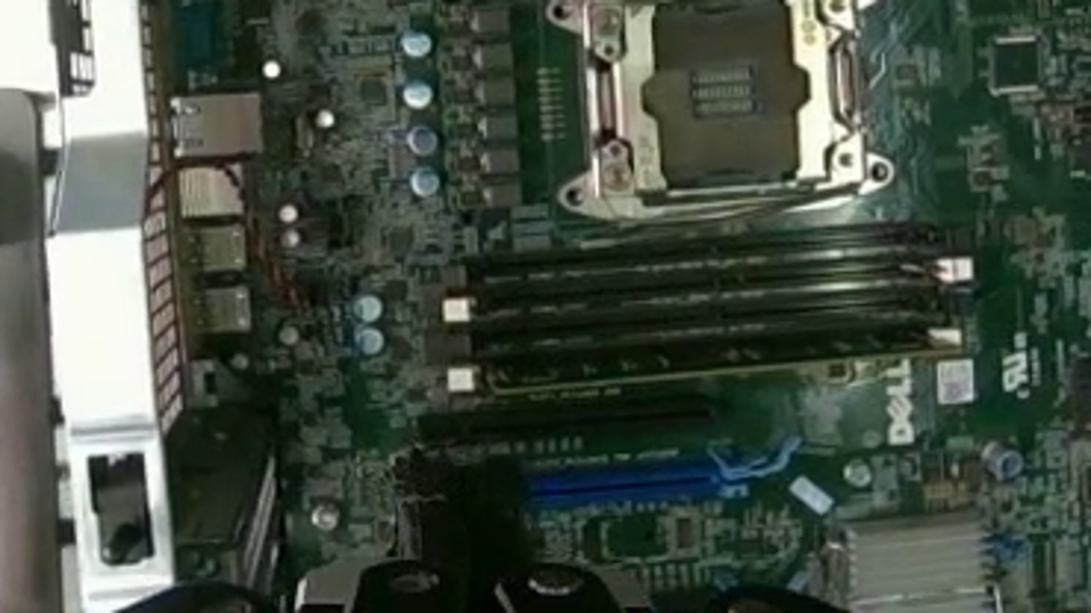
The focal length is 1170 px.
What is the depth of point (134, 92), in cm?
21.5
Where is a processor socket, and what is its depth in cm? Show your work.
Location: (726, 95)
Endpoints: (584, 100), (858, 82)
Apparent size = √((858 − 584)² + (100 − 82)²) = 275 px
True size ≈ 8.3 cm
Depth = focal length × true size ÷ apparent size = 1170 × 8.3 ÷ 275 = 35.3 cm
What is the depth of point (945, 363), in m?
0.355
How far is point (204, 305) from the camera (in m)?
0.334
